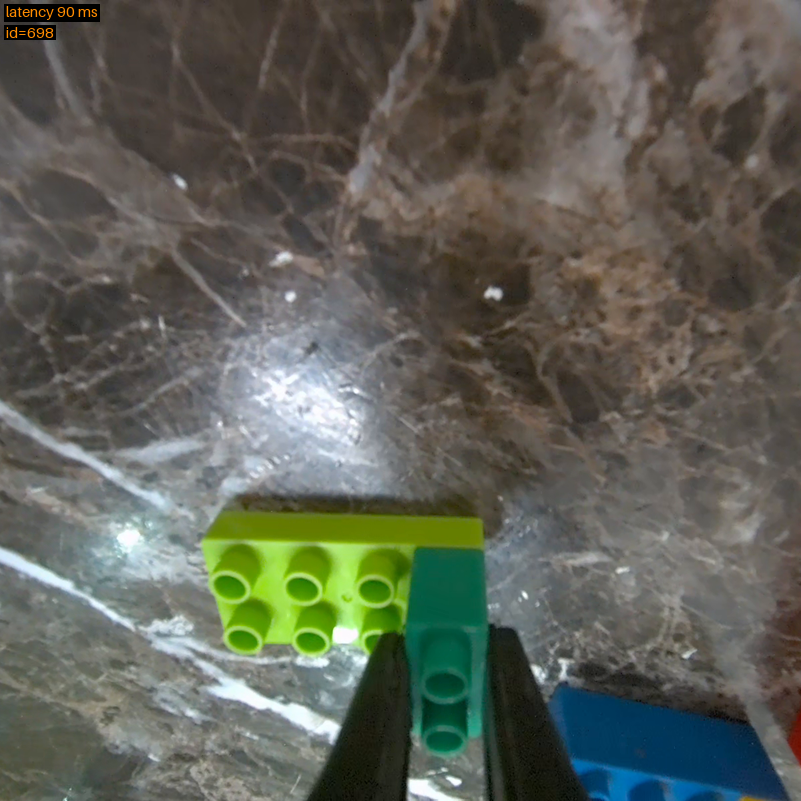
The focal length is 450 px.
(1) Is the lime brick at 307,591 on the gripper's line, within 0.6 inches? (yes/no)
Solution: no
